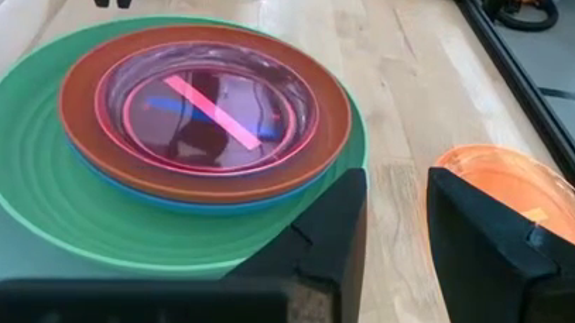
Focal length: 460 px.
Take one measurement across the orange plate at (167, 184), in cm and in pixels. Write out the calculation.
Real span ≈ 18.7 cm
Opposite edges: (60, 114), (349, 114)
Span in the image = 349 − 60 = 289 px
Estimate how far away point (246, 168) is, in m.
0.29
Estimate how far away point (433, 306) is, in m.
0.30
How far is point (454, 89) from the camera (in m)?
0.51
